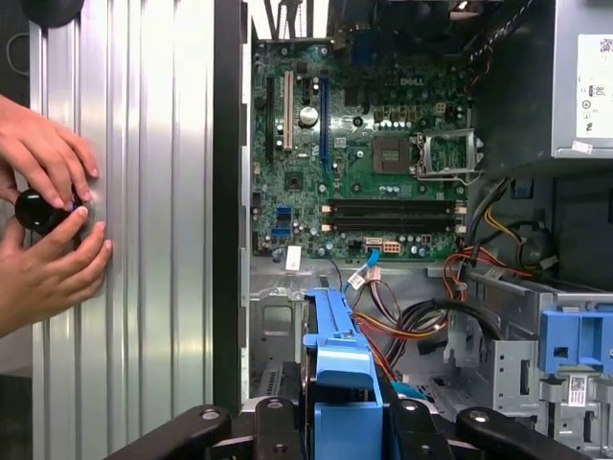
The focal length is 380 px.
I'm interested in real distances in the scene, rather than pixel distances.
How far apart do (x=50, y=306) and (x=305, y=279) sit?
0.30 meters

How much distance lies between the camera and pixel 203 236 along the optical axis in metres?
0.45

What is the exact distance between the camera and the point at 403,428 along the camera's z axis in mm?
98

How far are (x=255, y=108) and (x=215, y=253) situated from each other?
0.22 metres

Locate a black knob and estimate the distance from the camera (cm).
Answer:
(38,210), 40.5 cm

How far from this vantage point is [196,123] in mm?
449

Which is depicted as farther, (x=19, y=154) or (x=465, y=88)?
(x=465, y=88)

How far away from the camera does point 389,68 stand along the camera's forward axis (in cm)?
42.7

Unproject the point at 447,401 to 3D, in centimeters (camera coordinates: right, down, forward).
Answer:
(14.7, 17.3, 39.2)

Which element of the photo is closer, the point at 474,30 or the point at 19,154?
the point at 474,30

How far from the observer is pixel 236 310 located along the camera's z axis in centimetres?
28.1

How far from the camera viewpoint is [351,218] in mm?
429

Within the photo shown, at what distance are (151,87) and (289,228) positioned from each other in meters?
0.24

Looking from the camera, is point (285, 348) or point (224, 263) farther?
point (285, 348)

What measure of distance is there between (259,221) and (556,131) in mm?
294

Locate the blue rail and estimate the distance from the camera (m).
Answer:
(335, 359), 0.122 m

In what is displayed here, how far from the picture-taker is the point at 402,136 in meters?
0.43

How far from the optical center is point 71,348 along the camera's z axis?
1.503 ft

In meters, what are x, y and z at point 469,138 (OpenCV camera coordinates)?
(0.176, -0.104, 0.407)
